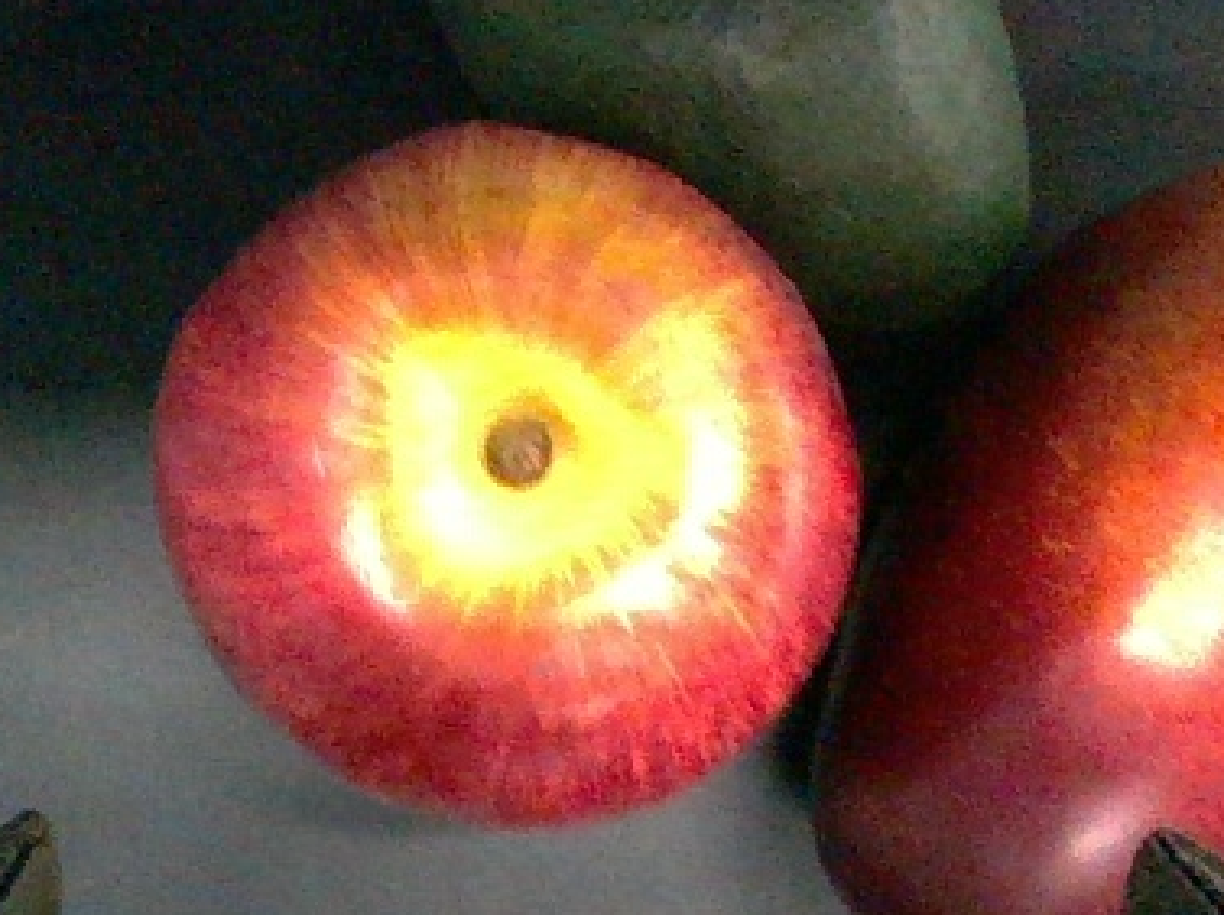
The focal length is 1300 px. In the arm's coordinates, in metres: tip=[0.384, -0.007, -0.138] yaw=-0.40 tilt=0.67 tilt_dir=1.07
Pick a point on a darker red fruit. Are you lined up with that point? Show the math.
Darker red fruit: pixel (1154, 569)
Going straight down, the gripper lands at: (546, 850)
Gap right in the image ≈ 0.068 m
Gap up in the image ≈ 0.031 m
Image right, in the arm's axes = (cos(yaw), sin(yaw)) = (cos(-0.40), sin(-0.40)) = (0.921, -0.389)
Image up, in the arm's axes = (-sin(yaw), cos(yaw)) = (0.389, 0.921)
Move = gap right × image right + gap up × image up = 0.068 × (0.921, -0.389) + 0.031 × (0.389, 0.921) = (0.075, 0.002) m
Target = tip + move = (0.384, -0.007) + (0.075, 0.002) = (0.459, -0.005) m
Distance to move = √(0.075² + 0.002²) = 0.075 m
Lined up (within 0.02 m)? 0.075 ≥ 0.02, so no
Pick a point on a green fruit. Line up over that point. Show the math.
Green fruit: pixel (725, 17)
Going straight down, the gripper lands at: (546, 850)
Gap right in the image ≈ 0.019 m
Gap up in the image ≈ 0.087 m
Image right, in the arm's axes = (cos(yaw), sin(yaw)) = (cos(-0.40), sin(-0.40)) = (0.921, -0.389)
Image up, in the arm's axes = (-sin(yaw), cos(yaw)) = (0.389, 0.921)
Move = gap right × image right + gap up × image up = 0.019 × (0.921, -0.389) + 0.087 × (0.389, 0.921) = (0.051, 0.073) m
Target = tip + move = (0.384, -0.007) + (0.051, 0.073) = (0.435, 0.066) m
Distance to move = √(0.051² + 0.073²) = 0.089 m
Lined up before the move (within 0.02 m)? 0.089 ≥ 0.02, so no
